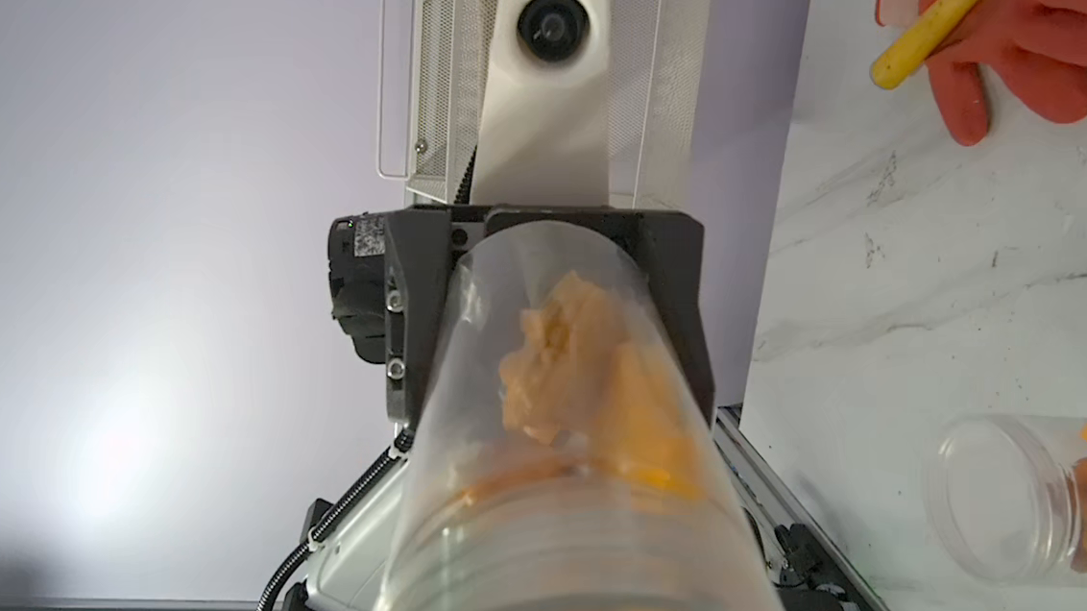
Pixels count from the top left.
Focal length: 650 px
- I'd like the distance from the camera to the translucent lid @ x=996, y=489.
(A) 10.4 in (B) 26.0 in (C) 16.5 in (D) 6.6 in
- (A) 10.4 in
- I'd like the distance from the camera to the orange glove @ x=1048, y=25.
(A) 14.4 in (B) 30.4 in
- (A) 14.4 in
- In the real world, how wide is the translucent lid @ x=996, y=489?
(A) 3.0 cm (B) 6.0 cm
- (B) 6.0 cm
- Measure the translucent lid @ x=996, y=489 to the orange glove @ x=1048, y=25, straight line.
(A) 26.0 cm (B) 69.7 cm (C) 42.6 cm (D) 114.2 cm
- (A) 26.0 cm
